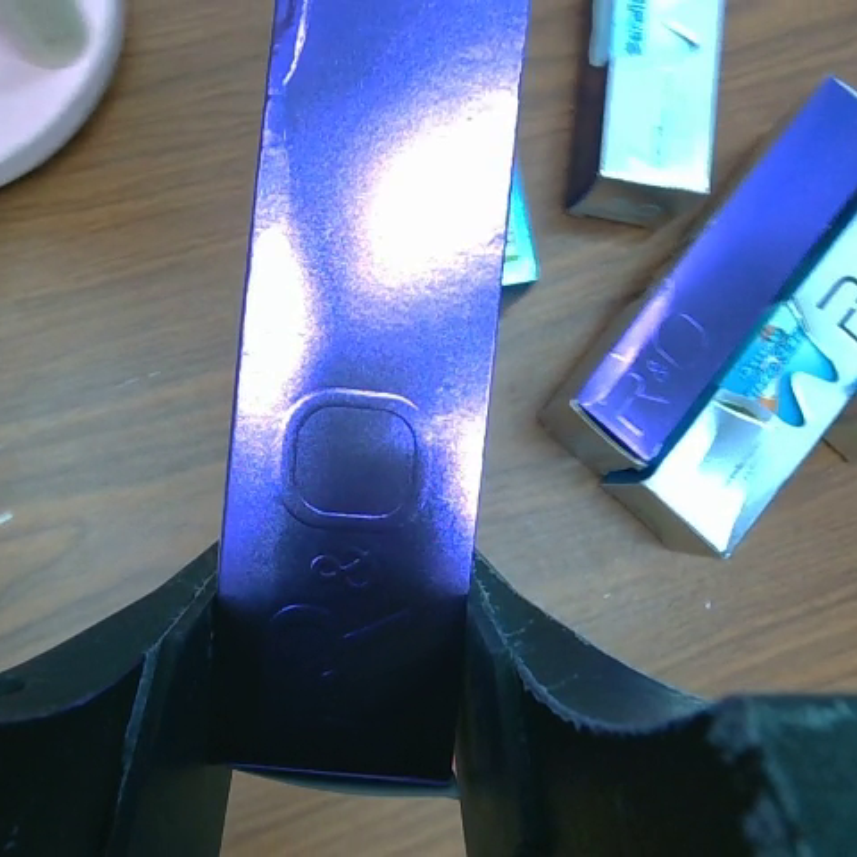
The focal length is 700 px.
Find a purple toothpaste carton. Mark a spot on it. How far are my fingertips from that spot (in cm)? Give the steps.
Where the fingertips would meet: pixel (347, 549), depth ≈ 14.8 cm
Purple toothpaste carton: pixel (618, 411), depth ≈ 27.1 cm
Ahead = object depth − fingertip depth = 27.1 − 14.8 = 12.3 cm
Right of the fingertips ≈ 9.9 cm
Down from the fingertips ≈ -3.3 cm
Total distance = √(ahead² + right² + down²) = √(12.3² + 9.9² + (-3.3)²) = 16.1 cm
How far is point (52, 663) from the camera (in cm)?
8.1
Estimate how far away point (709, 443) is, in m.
0.282
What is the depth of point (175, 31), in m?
0.313
